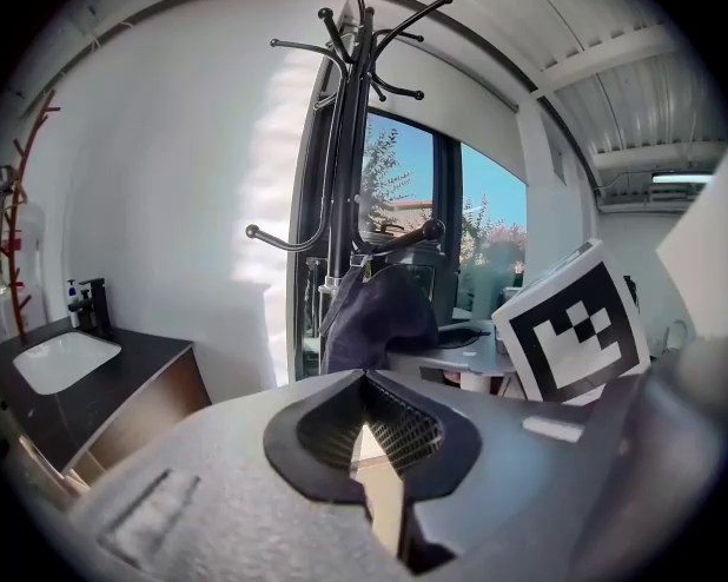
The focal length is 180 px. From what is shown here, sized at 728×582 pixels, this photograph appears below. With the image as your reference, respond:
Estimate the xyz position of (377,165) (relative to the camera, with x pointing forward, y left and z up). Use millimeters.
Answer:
(756, -68, 612)

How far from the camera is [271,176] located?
39.4cm

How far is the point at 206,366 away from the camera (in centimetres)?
42.5

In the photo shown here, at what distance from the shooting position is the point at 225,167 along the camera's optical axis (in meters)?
0.348

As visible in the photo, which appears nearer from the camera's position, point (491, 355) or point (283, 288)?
point (491, 355)

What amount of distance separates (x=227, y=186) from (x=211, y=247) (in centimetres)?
17.2

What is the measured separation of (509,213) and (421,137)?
2.707ft

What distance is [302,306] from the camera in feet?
2.513

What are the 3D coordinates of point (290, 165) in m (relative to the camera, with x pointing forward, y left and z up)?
(0.402, 0.200, 0.343)

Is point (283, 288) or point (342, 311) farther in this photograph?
point (283, 288)

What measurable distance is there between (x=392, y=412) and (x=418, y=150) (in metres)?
1.132

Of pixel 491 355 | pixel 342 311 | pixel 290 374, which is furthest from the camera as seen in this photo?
pixel 290 374

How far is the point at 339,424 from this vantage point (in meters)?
0.079

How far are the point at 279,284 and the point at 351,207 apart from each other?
329mm

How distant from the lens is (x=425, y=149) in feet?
2.629

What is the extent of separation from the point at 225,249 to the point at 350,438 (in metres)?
0.512

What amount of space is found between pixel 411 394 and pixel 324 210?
0.761 ft

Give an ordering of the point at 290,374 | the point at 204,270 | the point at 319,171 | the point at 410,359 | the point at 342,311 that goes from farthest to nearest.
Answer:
the point at 319,171 > the point at 290,374 > the point at 204,270 > the point at 342,311 > the point at 410,359

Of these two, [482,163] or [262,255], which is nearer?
[262,255]

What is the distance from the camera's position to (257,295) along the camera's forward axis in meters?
0.441

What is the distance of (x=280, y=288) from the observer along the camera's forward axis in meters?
0.457

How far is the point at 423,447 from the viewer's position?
0.064 meters

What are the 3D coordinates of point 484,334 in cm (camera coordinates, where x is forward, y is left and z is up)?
(14.1, -10.9, -3.9)
